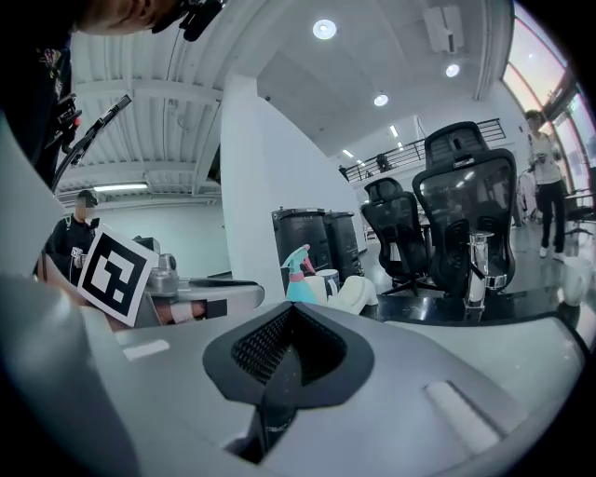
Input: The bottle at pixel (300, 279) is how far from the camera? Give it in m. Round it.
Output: 0.29 meters.
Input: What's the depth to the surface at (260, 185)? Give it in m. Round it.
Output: 0.83 meters or so.
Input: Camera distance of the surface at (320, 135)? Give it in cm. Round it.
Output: I'd say 555 centimeters.
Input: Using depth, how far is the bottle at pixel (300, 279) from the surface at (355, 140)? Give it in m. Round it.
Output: I'd say 7.07 meters.
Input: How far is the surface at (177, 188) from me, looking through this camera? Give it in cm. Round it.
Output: Somewhere near 307 centimeters.
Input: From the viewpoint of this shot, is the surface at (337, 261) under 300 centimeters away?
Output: yep
